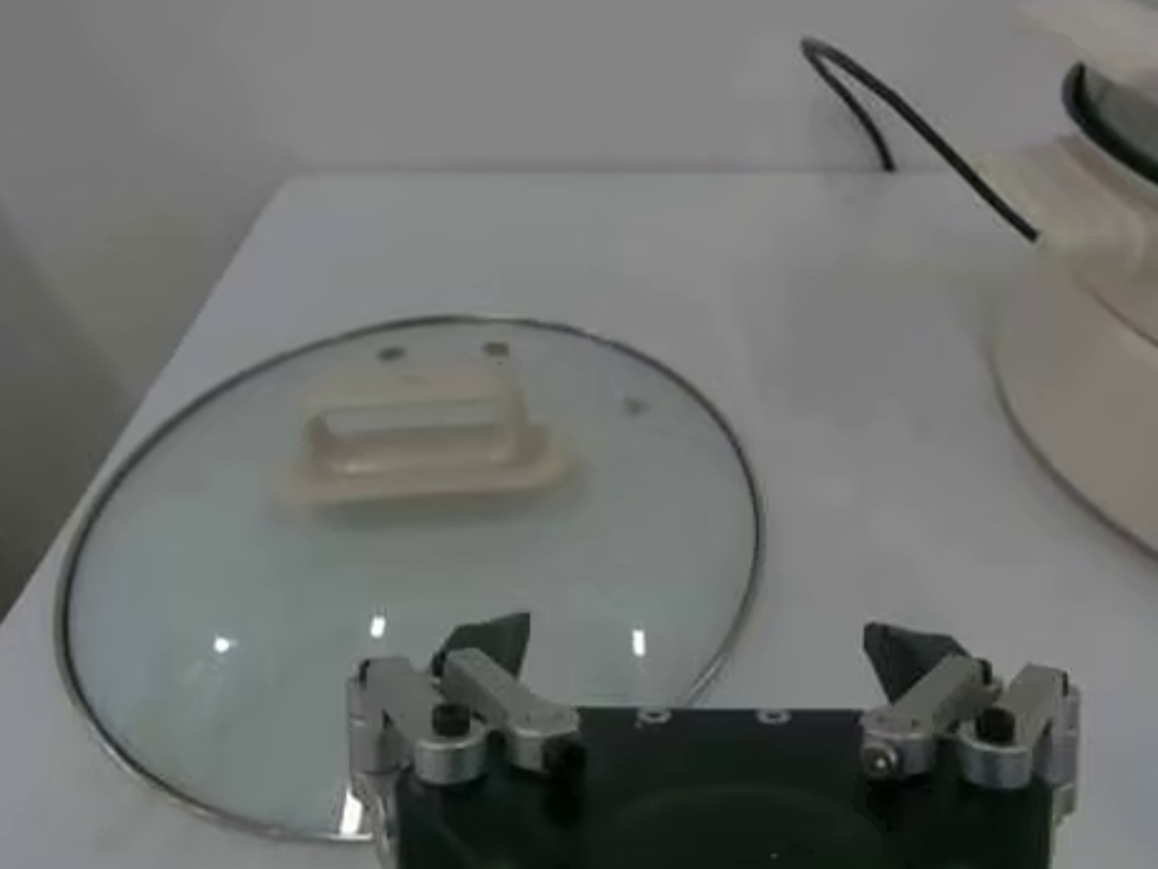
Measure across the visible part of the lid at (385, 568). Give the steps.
Actual size ≈ 28.0 cm
Opposite edges: (75, 696), (728, 427)
Size in pixels = √((728 − 75)² + (696 − 427)²) = 706 px
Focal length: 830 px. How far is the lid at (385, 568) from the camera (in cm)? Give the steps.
Distance from the camera = focal length × actual size / size in pixels = 830 × 28.0 / 706 = 32.9 cm
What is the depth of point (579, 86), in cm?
57.7
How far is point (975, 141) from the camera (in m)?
0.627
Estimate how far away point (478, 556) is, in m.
0.335
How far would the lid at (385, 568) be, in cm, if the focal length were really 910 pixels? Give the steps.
Distance from the camera = focal length × actual size / size in pixels = 910 × 28.0 / 706 = 36.1 cm
